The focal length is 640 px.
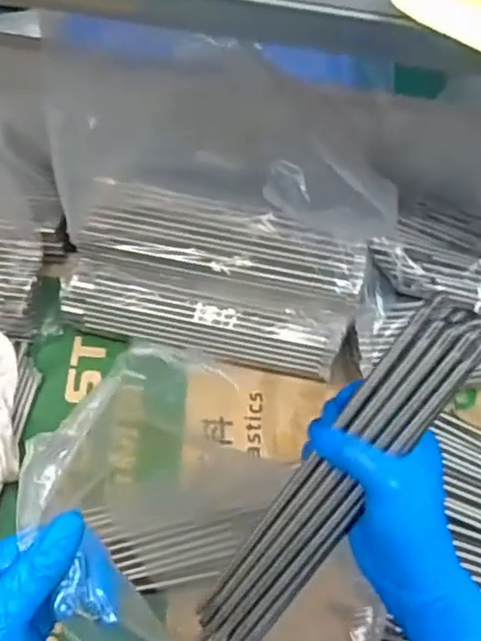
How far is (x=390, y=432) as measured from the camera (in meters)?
0.375

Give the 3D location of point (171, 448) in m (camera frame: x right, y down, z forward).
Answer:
(-0.069, 0.127, 0.652)

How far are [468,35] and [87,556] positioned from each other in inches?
12.48

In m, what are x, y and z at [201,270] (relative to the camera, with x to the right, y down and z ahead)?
(-0.039, -0.051, 0.635)

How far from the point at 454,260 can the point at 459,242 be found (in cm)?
2.0

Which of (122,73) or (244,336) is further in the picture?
(244,336)

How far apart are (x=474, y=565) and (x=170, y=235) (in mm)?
422

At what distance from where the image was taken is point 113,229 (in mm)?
627

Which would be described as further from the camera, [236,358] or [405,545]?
[236,358]

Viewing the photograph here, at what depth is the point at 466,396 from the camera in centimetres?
70.2

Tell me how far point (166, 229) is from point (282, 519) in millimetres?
313

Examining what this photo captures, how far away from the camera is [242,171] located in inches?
22.95

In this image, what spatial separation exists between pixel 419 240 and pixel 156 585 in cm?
40.6

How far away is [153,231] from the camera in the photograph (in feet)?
2.061

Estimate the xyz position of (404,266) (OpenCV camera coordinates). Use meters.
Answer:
(0.162, -0.055, 0.633)

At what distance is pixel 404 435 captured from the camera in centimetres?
37.4

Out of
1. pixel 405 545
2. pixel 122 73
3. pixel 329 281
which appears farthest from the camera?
pixel 329 281

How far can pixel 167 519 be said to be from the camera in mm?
633

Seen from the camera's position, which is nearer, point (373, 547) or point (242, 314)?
point (373, 547)

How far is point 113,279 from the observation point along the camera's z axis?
25.60 inches

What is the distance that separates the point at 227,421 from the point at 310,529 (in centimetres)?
25.9

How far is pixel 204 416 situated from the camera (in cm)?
66.8

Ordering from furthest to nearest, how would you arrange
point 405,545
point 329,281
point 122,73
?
point 329,281 > point 122,73 > point 405,545
